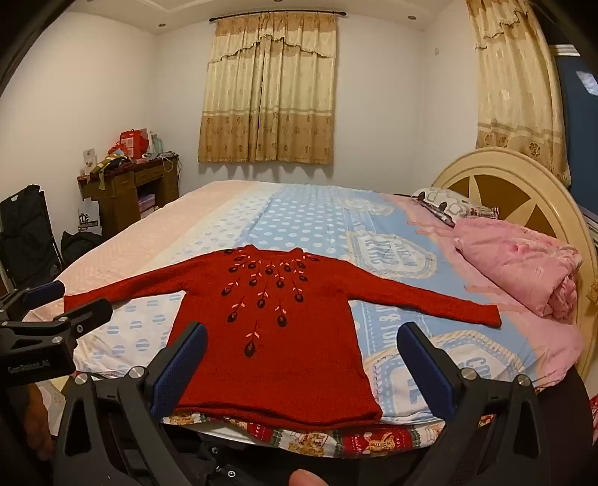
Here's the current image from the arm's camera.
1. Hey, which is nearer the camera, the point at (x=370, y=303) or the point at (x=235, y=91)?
The point at (x=370, y=303)
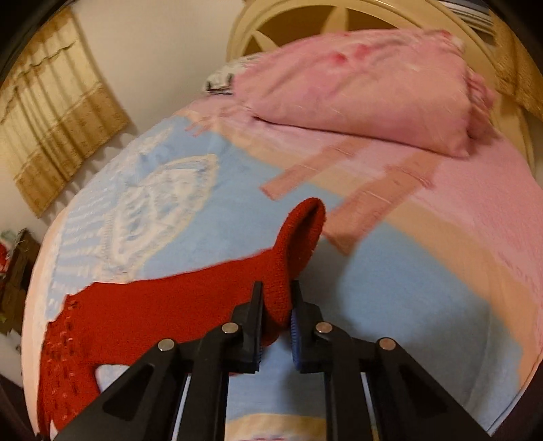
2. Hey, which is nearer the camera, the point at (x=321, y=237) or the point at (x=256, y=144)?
The point at (x=321, y=237)
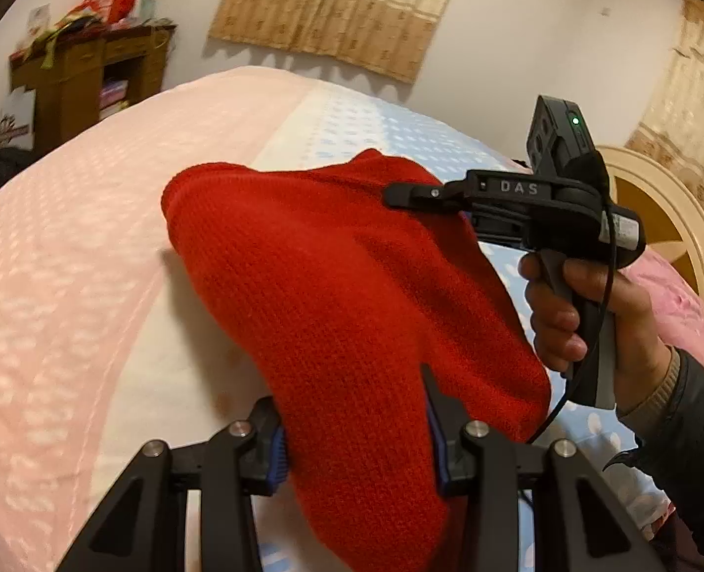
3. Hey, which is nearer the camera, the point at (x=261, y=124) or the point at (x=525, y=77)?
The point at (x=261, y=124)
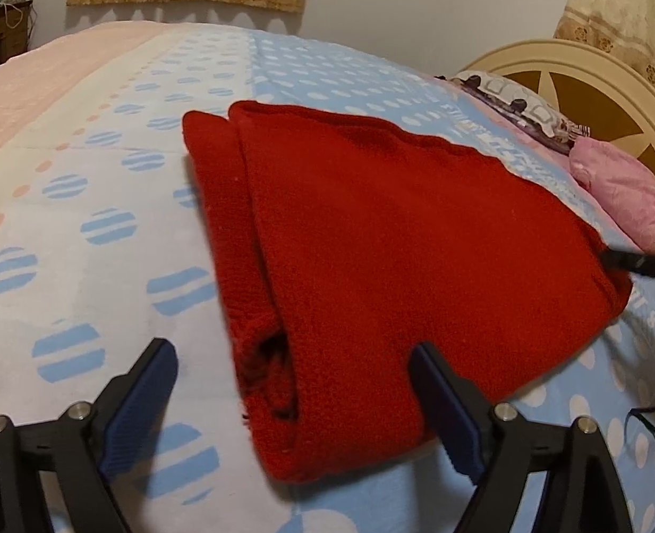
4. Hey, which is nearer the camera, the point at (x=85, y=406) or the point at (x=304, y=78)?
The point at (x=85, y=406)
